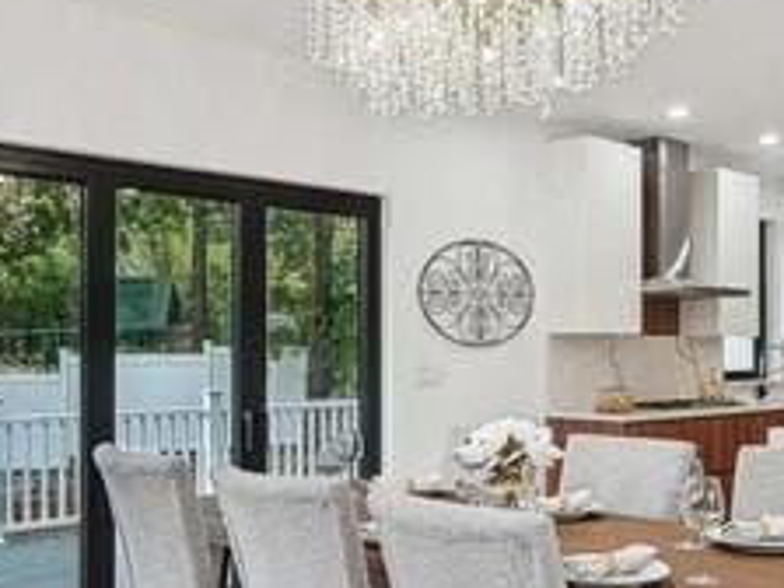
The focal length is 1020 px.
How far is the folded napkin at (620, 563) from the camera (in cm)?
218.9
